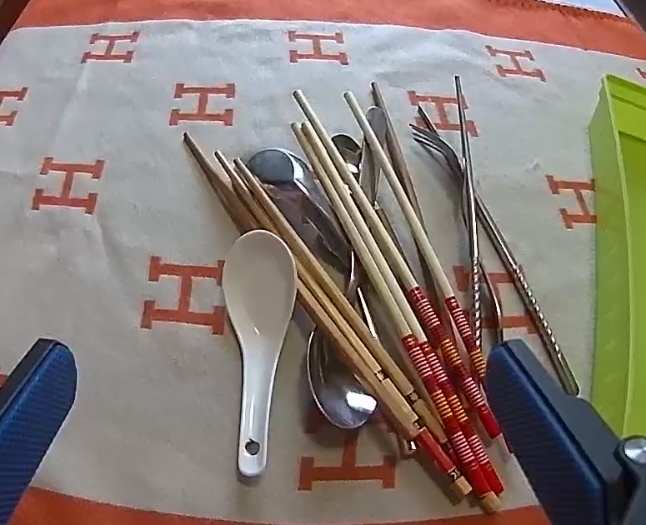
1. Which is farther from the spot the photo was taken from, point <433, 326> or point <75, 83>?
point <75, 83>
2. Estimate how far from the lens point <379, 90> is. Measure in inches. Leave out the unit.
14.2
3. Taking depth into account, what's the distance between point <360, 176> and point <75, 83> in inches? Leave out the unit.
9.4
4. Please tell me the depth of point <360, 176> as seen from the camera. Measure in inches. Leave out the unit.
12.0
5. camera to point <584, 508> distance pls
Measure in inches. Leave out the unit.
2.8
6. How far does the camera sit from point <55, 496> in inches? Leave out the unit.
8.3
